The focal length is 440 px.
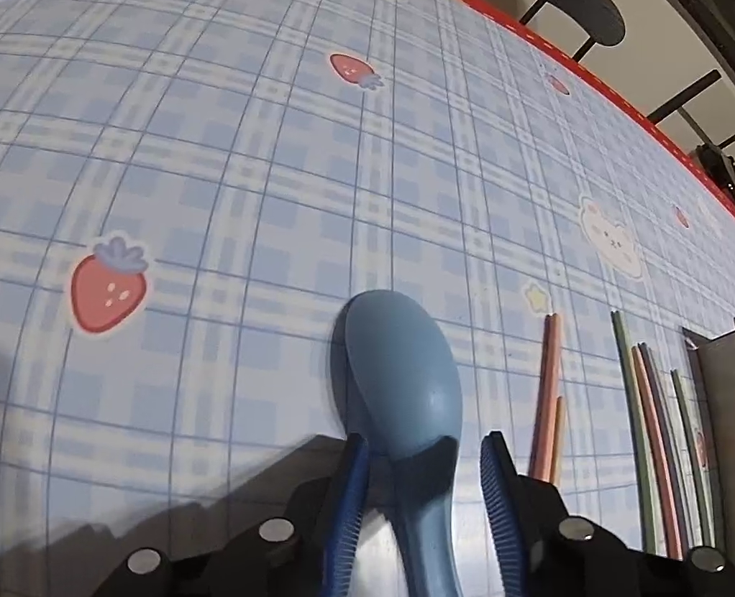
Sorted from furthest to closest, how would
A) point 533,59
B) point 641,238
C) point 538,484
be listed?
point 533,59, point 641,238, point 538,484

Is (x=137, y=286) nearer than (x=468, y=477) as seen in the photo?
Yes

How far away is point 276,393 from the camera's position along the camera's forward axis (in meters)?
0.125

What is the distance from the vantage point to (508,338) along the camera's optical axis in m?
0.174

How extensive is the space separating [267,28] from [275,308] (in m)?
0.154

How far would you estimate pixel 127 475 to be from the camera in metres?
0.097

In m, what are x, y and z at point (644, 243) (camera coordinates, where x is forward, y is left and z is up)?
(0.281, -0.202, 0.046)

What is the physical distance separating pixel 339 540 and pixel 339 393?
6.1 cm

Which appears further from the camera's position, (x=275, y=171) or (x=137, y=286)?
(x=275, y=171)

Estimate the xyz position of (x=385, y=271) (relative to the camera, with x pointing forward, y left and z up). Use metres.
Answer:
(0.161, -0.007, 0.010)

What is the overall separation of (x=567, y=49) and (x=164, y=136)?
1.257 metres

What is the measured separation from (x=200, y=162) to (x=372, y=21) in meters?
0.165

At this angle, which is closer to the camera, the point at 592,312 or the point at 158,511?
the point at 158,511

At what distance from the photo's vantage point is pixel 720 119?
1.137m

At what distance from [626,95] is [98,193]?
1522 millimetres

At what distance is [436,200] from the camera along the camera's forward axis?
0.189 metres

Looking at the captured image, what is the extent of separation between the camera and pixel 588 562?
0.192 feet

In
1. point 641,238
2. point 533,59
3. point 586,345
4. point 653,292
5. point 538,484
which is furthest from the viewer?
point 533,59

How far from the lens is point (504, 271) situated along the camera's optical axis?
19.1cm

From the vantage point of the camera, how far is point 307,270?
0.147 metres

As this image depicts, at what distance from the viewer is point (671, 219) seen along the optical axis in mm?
337

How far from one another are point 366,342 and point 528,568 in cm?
8.2

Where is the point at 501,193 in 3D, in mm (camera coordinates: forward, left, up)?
(214, -67, 55)
